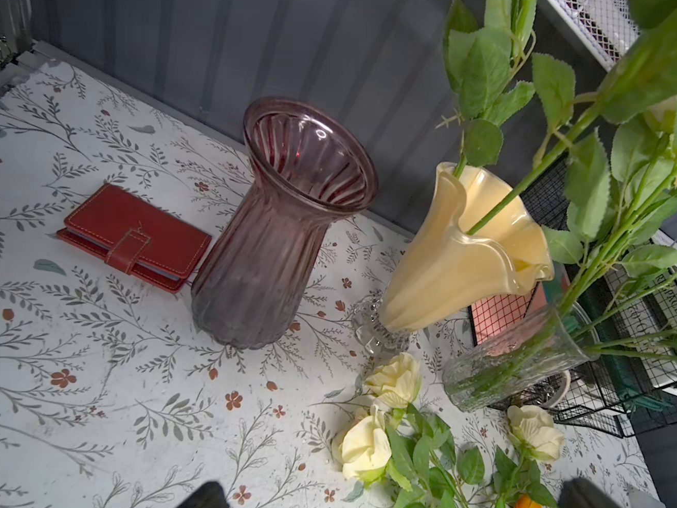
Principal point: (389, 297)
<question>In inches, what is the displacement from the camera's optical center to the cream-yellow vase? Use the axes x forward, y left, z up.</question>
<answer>(12.7, -2.4, 1.1)</answer>
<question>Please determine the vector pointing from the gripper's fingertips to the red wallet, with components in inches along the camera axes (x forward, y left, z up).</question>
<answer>(9.3, 9.4, 4.1)</answer>
